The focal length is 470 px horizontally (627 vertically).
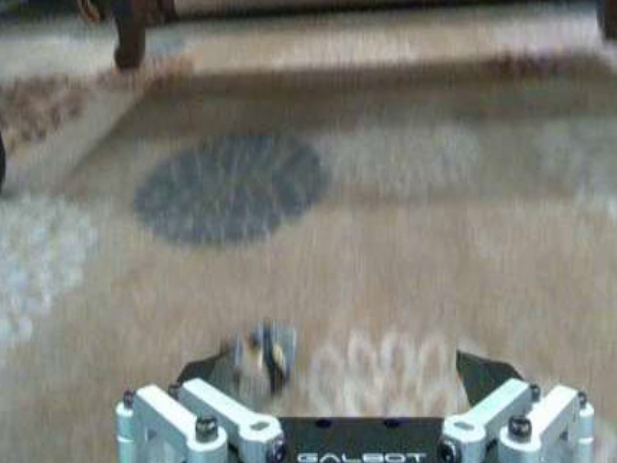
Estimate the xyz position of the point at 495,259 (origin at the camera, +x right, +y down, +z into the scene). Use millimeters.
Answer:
(265, 29, 652)

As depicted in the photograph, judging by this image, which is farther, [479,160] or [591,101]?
[591,101]

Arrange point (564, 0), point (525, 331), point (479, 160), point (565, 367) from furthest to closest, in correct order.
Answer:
point (564, 0), point (479, 160), point (525, 331), point (565, 367)

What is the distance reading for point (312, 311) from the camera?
2.003 feet

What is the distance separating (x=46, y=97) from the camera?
1.339 m

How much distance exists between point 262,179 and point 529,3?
4.567 ft

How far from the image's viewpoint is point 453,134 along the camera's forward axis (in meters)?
0.958

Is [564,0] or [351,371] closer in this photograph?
[351,371]

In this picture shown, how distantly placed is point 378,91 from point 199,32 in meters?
0.896

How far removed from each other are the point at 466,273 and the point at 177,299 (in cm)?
40.0

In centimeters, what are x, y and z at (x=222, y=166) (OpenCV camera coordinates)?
(-17.2, -9.9, 93.5)

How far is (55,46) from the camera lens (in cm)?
174.7

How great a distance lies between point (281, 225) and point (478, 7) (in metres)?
1.361

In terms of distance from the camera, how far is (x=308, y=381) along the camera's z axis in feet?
1.732

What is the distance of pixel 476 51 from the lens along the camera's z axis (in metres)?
1.365

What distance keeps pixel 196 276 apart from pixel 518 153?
0.615 m

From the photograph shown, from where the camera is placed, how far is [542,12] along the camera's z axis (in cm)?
163.0

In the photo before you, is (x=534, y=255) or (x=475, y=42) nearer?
(x=534, y=255)

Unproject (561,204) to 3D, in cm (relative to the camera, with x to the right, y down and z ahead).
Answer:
(40.9, -3.3, 73.7)

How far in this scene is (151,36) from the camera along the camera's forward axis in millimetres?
1763

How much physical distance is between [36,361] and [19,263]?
0.215m

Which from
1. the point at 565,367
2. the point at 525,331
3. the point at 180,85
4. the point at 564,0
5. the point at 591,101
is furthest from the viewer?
the point at 564,0

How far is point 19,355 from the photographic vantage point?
0.598 meters
